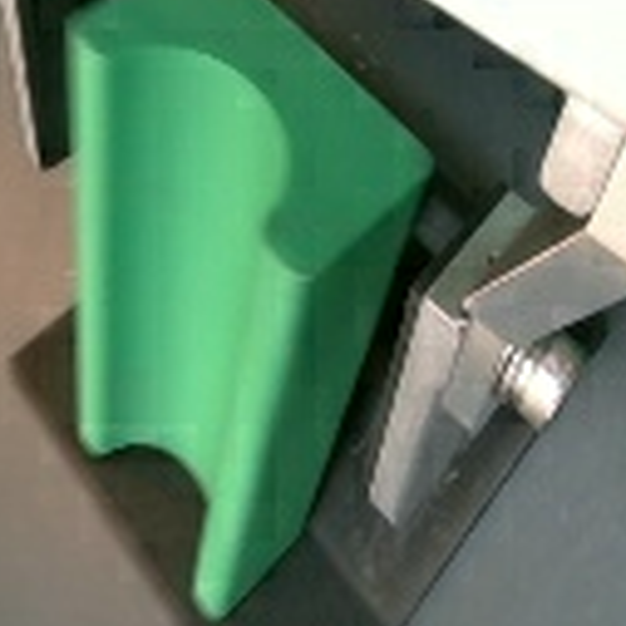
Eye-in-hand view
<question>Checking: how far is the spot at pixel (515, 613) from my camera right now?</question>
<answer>19.9 cm</answer>
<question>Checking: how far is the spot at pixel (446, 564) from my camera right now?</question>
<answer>20.1 cm</answer>
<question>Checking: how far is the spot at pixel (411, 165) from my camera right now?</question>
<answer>13.7 cm</answer>
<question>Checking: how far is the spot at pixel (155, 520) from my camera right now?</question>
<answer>20.6 cm</answer>
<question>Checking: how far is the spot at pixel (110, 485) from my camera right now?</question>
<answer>20.8 cm</answer>
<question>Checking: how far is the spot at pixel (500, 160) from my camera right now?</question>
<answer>20.2 cm</answer>
